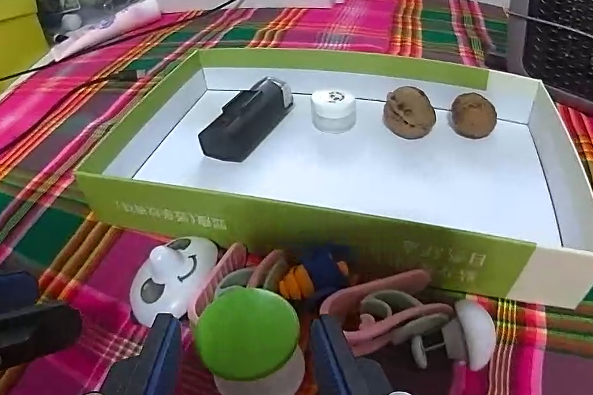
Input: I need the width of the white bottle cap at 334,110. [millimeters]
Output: about 26 mm
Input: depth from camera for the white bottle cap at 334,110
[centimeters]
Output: about 22.3 cm
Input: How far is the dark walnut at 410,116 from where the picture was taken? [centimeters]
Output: about 20.6 cm
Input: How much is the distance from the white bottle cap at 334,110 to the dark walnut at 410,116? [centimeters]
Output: about 4.4 cm
